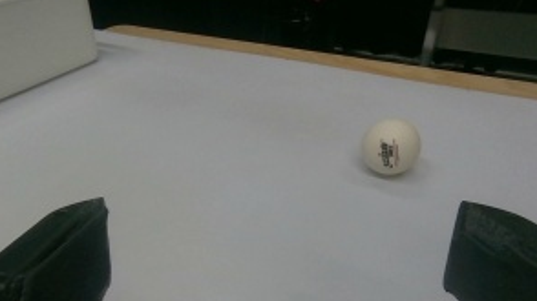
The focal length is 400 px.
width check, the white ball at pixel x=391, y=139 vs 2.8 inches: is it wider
no

